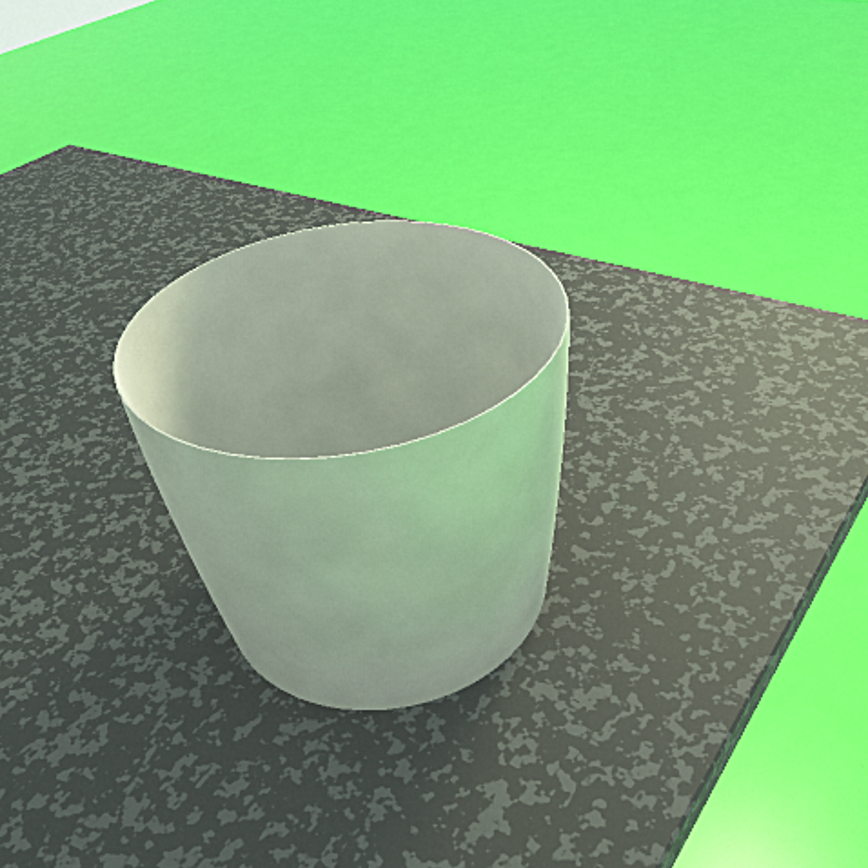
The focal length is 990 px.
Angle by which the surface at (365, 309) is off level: 86 deg
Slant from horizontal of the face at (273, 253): 89 deg
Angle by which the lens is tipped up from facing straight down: 53 deg
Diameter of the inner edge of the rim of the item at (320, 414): 248 mm
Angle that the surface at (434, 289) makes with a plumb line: 3 deg
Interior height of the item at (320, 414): 202 mm
